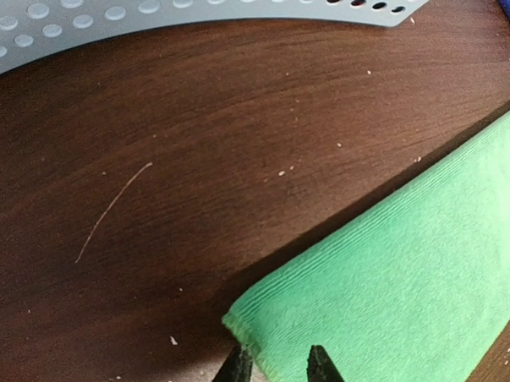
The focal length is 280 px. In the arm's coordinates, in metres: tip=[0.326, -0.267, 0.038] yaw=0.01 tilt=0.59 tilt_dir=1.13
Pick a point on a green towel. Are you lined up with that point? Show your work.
Green towel: pixel (408, 293)
Going straight down, the gripper lands at: (261, 336)
Offset right in the picture ≈ 0.083 m
Offset up in the picture ≈ 0.013 m
Picture right, in the arm's axes = (cos(yaw), sin(yaw)) = (cos(0.01), sin(0.01)) = (1.000, 0.010)
Picture up, in the arm's axes = (-sin(yaw), cos(yaw)) = (-0.010, 1.000)
Move = offset right × picture right + offset up × picture up = 0.083 × (1.000, 0.010) + 0.013 × (-0.010, 1.000) = (0.083, 0.014) m
New position = tip + move = (0.326, -0.267) + (0.083, 0.014) = (0.409, -0.253) m
Length of the move = √(0.083² + 0.014²) = 0.084 m
Lined up (within 0.02 m)? 0.084 ≥ 0.02, so no
